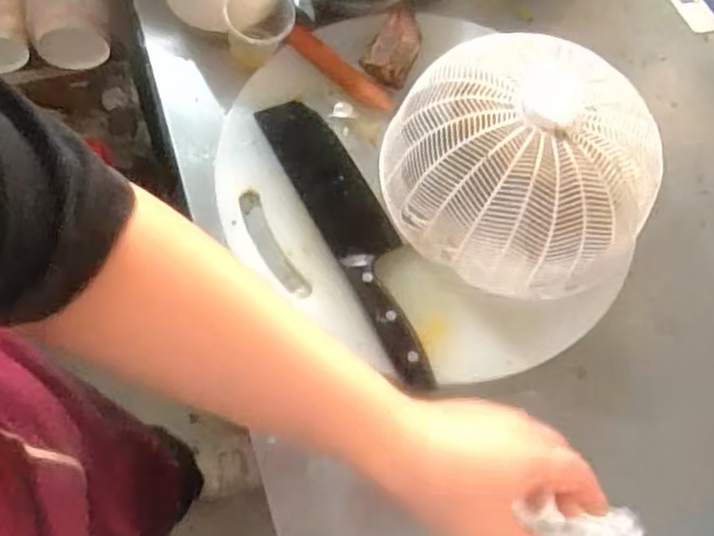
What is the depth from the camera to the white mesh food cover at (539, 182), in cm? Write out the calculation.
Opposite edges: (378, 166), (664, 166)
Actual size across the view: about 24.2 cm
Apparent size = 664 - 378 = 286 px
Focal length: about 690 px
Depth = focal length * actual size / apparent size = 690 * 24.2 / 286 = 58.4 cm
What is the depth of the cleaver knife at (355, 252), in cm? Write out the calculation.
Opposite edges: (278, 103), (436, 389)
Actual size across the view: about 28.3 cm
Apparent size = sqrt((436 - 278)^2 + (389 - 103)^2) = 327 px
Depth = focal length * actual size / apparent size = 690 * 28.3 / 327 = 59.7 cm
